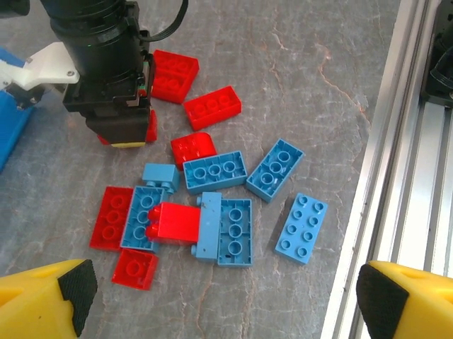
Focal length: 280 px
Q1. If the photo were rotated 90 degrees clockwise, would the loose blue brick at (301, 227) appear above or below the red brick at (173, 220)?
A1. below

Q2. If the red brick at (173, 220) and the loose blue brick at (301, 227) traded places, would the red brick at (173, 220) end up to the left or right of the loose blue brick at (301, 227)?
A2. right

